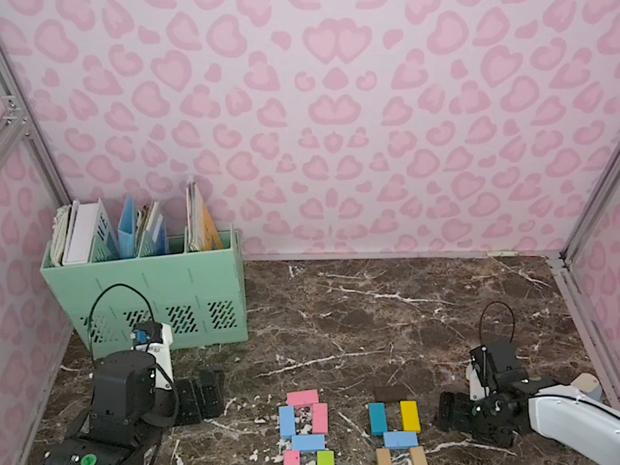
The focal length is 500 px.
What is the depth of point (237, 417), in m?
0.968
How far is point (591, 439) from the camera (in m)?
0.553
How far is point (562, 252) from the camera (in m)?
1.269
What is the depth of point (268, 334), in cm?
109.7
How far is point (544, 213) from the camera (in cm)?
118.5
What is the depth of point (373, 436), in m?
0.937
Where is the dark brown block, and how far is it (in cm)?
(383, 393), 99.5 cm
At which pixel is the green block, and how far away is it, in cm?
(326, 461), 90.1 cm
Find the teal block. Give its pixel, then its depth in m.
(377, 410), 0.966 m
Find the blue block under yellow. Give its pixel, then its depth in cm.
(397, 439), 92.4 cm
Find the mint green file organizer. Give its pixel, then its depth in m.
(200, 296), 0.953 m
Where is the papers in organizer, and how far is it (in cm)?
(137, 230), 96.9 cm
